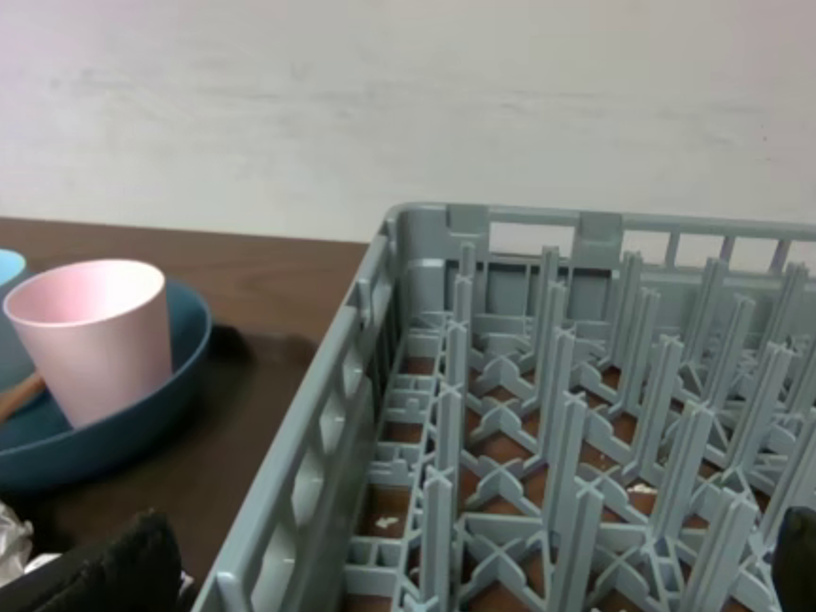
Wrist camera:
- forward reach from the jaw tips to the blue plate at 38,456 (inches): 6
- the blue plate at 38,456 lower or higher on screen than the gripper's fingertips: higher
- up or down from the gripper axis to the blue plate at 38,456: down
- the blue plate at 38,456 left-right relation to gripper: left
